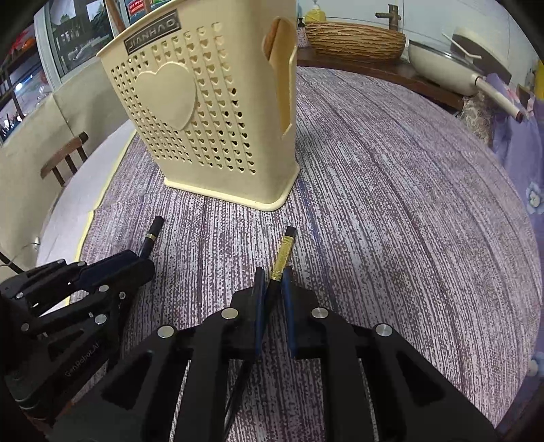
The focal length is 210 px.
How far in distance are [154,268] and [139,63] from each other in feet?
0.464

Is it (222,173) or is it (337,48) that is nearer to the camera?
(222,173)

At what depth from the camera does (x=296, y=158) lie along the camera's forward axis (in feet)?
0.645

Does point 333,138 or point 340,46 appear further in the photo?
point 340,46

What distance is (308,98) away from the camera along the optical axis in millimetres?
286

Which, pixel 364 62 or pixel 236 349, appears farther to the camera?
pixel 364 62

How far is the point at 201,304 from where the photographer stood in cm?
12.2

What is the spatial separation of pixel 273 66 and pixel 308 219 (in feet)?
0.348

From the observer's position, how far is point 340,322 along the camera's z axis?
70 mm

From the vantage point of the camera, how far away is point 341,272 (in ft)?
0.415

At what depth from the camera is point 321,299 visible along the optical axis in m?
0.118

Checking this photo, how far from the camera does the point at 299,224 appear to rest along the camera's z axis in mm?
152

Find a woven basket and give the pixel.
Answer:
[353,40]

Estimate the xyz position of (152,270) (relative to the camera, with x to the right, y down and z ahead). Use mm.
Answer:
(-86, 36, 130)

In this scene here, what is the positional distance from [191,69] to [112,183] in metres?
0.224

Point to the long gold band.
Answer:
[282, 258]

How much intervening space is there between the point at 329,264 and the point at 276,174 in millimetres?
70

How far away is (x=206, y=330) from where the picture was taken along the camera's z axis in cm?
6.7

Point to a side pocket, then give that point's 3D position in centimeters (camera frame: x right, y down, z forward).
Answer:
(284, 78), at (0.7, -8.6, 10.7)

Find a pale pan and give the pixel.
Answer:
(442, 64)

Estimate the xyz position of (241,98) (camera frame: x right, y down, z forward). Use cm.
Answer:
(-1.6, -6.0, 9.0)
